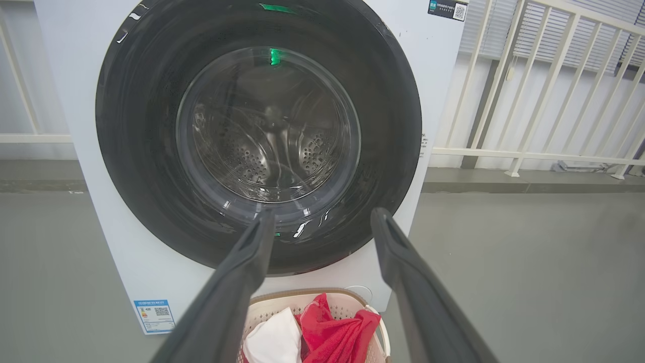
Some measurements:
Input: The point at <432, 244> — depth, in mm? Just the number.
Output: 1005
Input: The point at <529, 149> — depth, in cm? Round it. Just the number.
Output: 146
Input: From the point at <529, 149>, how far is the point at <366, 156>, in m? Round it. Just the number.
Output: 1.57
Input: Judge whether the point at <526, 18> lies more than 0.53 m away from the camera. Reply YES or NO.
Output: YES
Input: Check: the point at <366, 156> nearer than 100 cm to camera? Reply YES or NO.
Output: YES
